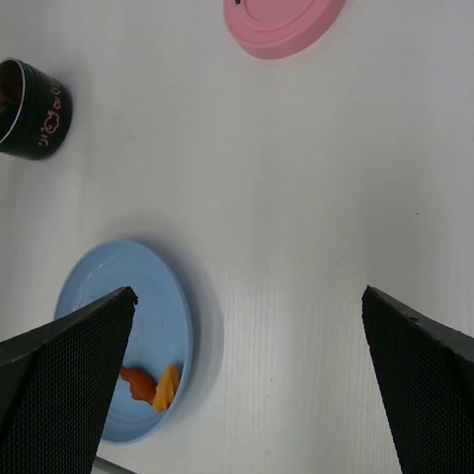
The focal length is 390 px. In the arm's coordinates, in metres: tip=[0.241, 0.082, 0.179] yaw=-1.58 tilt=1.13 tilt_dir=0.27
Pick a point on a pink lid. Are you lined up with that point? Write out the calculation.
Pink lid: at (271, 29)
Going straight down, the gripper lands at: (359, 302)
Offset right in the picture ≈ -0.060 m
Offset up in the picture ≈ 0.242 m
Picture right, in the arm's axes = (cos(yaw), sin(yaw)) = (cos(-1.58), sin(-1.58)) = (-0.009, -1.000)
Picture up, in the arm's axes = (-sin(yaw), cos(yaw)) = (1.000, -0.009)
Move = offset right × picture right + offset up × picture up = -0.060 × (-0.009, -1.000) + 0.242 × (1.000, -0.009) = (0.243, 0.058) m
New position = tip + move = (0.241, 0.082) + (0.243, 0.058) = (0.484, 0.140) m
Length of the move = √(0.243² + 0.058²) = 0.250 m
Lined up (within 0.02 m)? 0.250 ≥ 0.02, so no
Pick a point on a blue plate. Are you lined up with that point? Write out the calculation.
Blue plate: at (161, 336)
Going straight down, the gripper lands at: (359, 302)
Offset right in the picture ≈ -0.196 m
Offset up in the picture ≈ -0.031 m
Picture right, in the arm's axes = (cos(yaw), sin(yaw)) = (cos(-1.58), sin(-1.58)) = (-0.009, -1.000)
Picture up, in the arm's axes = (-sin(yaw), cos(yaw)) = (1.000, -0.009)
Move = offset right × picture right + offset up × picture up = -0.196 × (-0.009, -1.000) + (-0.031) × (1.000, -0.009) = (-0.029, 0.196) m
New position = tip + move = (0.241, 0.082) + (-0.029, 0.196) = (0.212, 0.278) m
Length of the move = √((-0.029)² + 0.196²) = 0.198 m
Lined up (within 0.02 m)? 0.198 ≥ 0.02, so no
